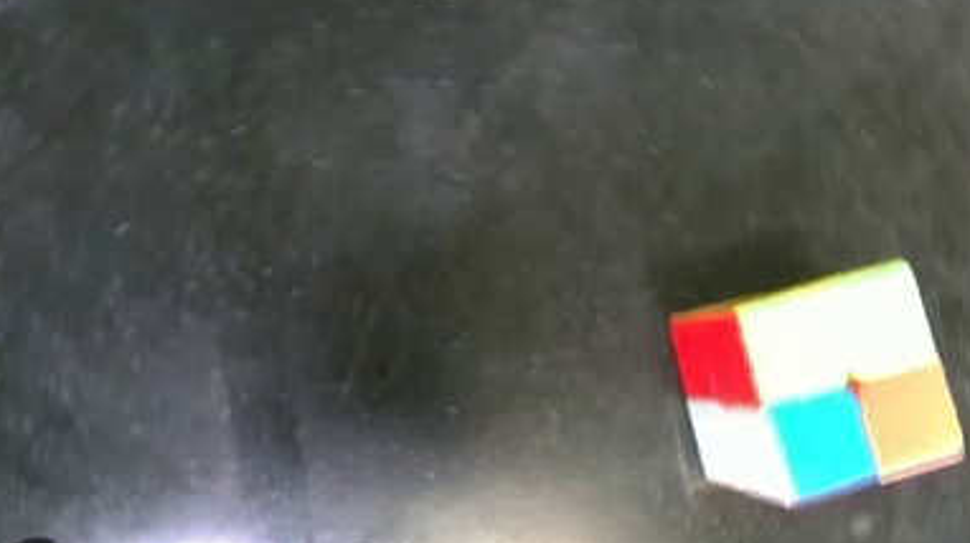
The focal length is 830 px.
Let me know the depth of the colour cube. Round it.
around 21 cm
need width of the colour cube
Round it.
around 7 cm
